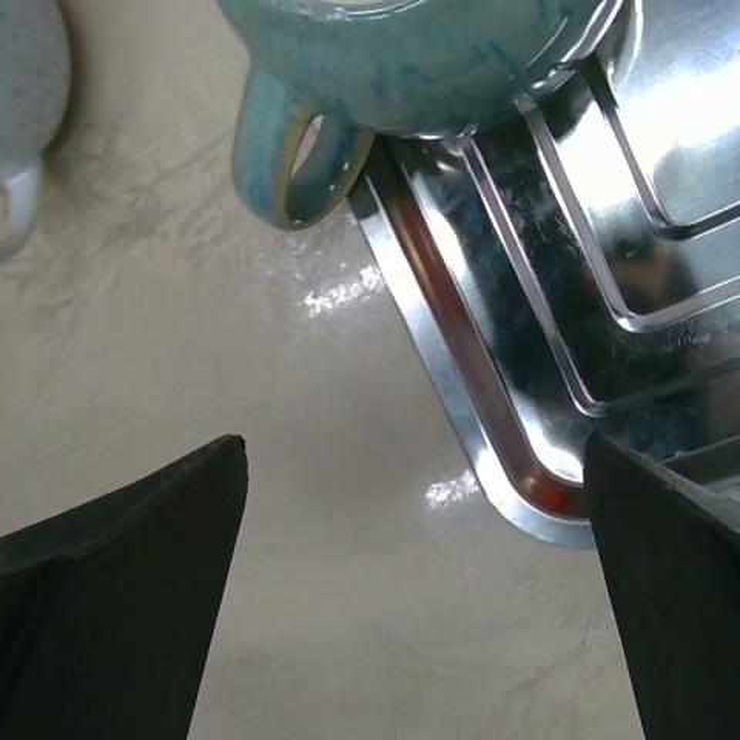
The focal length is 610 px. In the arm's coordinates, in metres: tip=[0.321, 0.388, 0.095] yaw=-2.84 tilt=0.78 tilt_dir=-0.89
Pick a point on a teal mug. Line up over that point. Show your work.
Teal mug: pixel (421, 63)
Going straight down, the gripper lands at: (484, 399)
Error right in the picture ≈ 0.006 m (as if seen from straight overhead; perspective puts the point's pixel left of the landing spot)
Error up in the picture ≈ 0.086 m
Picture right, in the arm's axes = (cos(yaw), sin(yaw)) = (cos(-2.84), sin(-2.84)) = (-0.955, -0.297)
Picture up, in the arm's axes = (-sin(yaw), cos(yaw)) = (0.297, -0.955)
Move = error right × picture right + error up × picture up = 0.006 × (-0.955, -0.297) + 0.086 × (0.297, -0.955) = (0.020, -0.084) m
New position = tip + move = (0.321, 0.388) + (0.020, -0.084) = (0.341, 0.304) m
Distance to move = √(0.020² + (-0.084)²) = 0.086 m
Lined up to begin with (within 0.02 m)? 0.086 ≥ 0.02, so no
